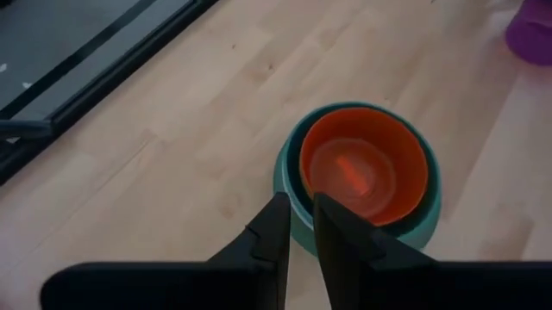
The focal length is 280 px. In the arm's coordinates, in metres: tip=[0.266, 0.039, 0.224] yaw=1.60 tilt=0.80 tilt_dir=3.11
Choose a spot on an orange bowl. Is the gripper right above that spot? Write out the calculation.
Orange bowl: at (363, 164)
Where the gripper would land: (277, 262)
Error right in the picture ≈ 0.090 m
Error up in the picture ≈ 0.093 m
Picture right, in the arm's axes = (cos(yaw), sin(yaw)) = (cos(1.60), sin(1.60)) = (-0.029, 1.000)
Picture up, in the arm's axes = (-sin(yaw), cos(yaw)) = (-1.000, -0.029)
Move = error right × picture right + error up × picture up = 0.090 × (-0.029, 1.000) + 0.093 × (-1.000, -0.029) = (-0.096, 0.087) m
Goal = tip + move = (0.266, 0.039) + (-0.096, 0.087) = (0.170, 0.126) m
Length of the move = √((-0.096)² + 0.087²) = 0.130 m
Lined up (within 0.02 m)? 0.130 ≥ 0.02, so no
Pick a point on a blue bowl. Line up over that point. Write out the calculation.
Blue bowl: at (412, 229)
Where the gripper would land: (277, 262)
Error right in the picture ≈ 0.117 m
Error up in the picture ≈ 0.019 m
Picture right, in the arm's axes = (cos(yaw), sin(yaw)) = (cos(1.60), sin(1.60)) = (-0.029, 1.000)
Picture up, in the arm's axes = (-sin(yaw), cos(yaw)) = (-1.000, -0.029)
Move = error right × picture right + error up × picture up = 0.117 × (-0.029, 1.000) + 0.019 × (-1.000, -0.029) = (-0.022, 0.116) m
Goal = tip + move = (0.266, 0.039) + (-0.022, 0.116) = (0.244, 0.155) m
Length of the move = √((-0.022)² + 0.116²) = 0.118 m
Lined up before moving (within 0.02 m)? 0.118 ≥ 0.02, so no
